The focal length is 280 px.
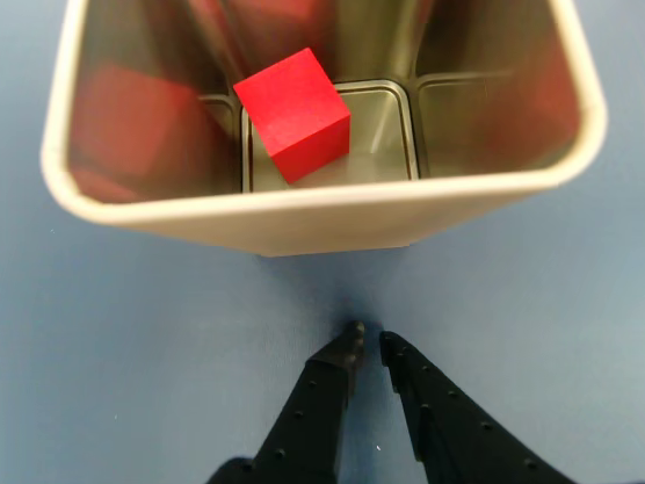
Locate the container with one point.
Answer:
(312, 215)

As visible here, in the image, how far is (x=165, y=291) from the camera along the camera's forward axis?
0.142 meters

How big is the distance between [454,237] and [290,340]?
0.093 metres

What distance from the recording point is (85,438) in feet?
0.462

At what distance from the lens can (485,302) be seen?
0.444ft

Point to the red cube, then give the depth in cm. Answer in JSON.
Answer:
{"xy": [291, 113], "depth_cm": 10.8}

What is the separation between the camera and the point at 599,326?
0.132 meters

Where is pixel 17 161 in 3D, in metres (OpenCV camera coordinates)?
(-0.158, -0.042, 0.147)

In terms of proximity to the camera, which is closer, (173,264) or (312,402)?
(312,402)

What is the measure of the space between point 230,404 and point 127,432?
51 millimetres

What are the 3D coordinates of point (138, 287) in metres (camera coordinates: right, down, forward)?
(-0.089, 0.022, 0.142)

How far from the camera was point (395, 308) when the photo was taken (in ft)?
0.450

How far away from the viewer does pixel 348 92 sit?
5.56 inches

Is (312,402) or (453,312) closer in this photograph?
(312,402)

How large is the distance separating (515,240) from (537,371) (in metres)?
0.060

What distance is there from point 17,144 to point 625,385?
32.1 centimetres

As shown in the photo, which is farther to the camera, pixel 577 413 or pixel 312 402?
pixel 577 413

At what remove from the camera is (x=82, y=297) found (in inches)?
5.61

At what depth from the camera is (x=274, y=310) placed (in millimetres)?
140
